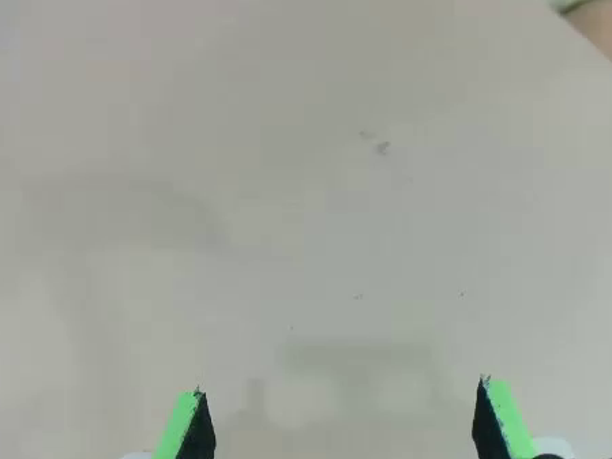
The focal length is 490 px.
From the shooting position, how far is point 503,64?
0.286 metres

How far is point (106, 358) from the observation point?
23.4 centimetres

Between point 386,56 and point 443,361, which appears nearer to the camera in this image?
point 443,361

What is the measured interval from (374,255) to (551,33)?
0.204m

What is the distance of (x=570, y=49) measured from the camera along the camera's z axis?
294mm

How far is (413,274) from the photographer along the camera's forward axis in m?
0.256

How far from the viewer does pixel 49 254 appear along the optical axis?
0.790 ft

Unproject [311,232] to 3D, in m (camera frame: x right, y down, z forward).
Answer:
(0.003, 0.001, 0.255)

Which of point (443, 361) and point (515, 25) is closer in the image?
point (443, 361)

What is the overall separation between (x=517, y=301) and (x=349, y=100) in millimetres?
148

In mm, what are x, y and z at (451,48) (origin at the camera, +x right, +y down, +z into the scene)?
(89, -113, 284)

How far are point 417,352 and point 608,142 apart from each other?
192mm

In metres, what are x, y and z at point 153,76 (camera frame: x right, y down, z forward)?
(-0.087, -0.087, 0.264)

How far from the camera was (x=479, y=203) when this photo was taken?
0.874 feet

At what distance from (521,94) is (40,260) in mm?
298

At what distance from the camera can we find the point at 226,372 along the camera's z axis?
239mm

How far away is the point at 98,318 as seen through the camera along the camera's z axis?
0.238 m

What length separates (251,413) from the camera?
0.236 m

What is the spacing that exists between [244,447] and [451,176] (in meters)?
0.183

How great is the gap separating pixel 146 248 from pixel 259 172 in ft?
0.233
